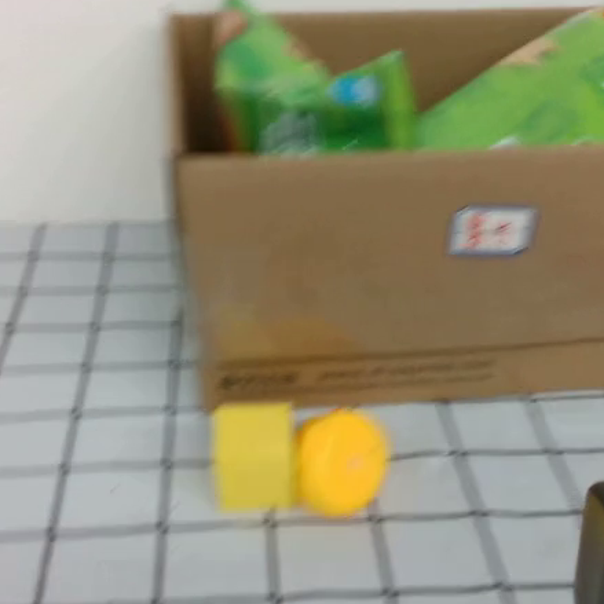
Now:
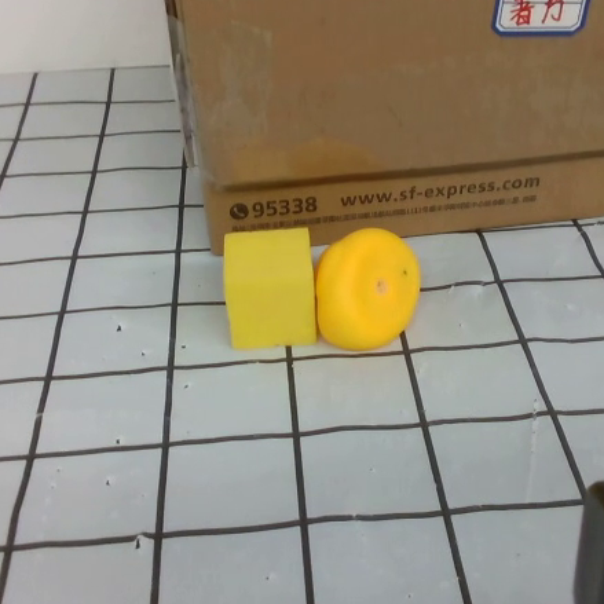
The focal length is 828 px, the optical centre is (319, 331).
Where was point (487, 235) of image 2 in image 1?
[448, 407]
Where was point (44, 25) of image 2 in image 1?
[55, 184]
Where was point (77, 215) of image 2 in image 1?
[78, 368]
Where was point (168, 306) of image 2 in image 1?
[161, 463]
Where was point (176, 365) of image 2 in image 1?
[169, 525]
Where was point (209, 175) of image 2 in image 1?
[206, 351]
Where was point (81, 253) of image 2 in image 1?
[82, 408]
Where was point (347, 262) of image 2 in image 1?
[324, 441]
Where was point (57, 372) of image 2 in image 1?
[60, 524]
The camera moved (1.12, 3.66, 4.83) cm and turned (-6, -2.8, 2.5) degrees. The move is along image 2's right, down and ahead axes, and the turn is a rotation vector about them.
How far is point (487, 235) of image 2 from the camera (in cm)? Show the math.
Same point in image 1: (448, 407)
Lens distortion: small
Corrected for the turn = (448, 407) rotated by (6, 2.8, -2.5) degrees = (491, 314)
Parallax in y = 314 − 235 = 79 px
Pixels from centre = 314 − 331 = -17 px
Depth = (focal length × move down − pixels from centre × move ahead) ÷ parallax = (828 × 3.66 − (-17) × 4.83) ÷ 79 = (3030.48 − (-82.11)) ÷ 79 = 3112.59 ÷ 79 = 39.4 cm
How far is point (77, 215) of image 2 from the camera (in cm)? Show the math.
Same point in image 1: (78, 368)
Lens distortion: small
Corrected for the turn = (78, 368) rotated by (6, 2.8, -2.5) degrees = (121, 291)
Parallax in y = 291 − 215 = 76 px
Pixels from centre = 291 − 331 = -40 px
Depth = (focal length × move down − pixels from centre × move ahead) ÷ parallax = (828 × 3.66 − (-40) × 4.83) ÷ 76 = (3030.48 − (-193.2)) ÷ 76 = 3223.68 ÷ 76 = 42.4 cm
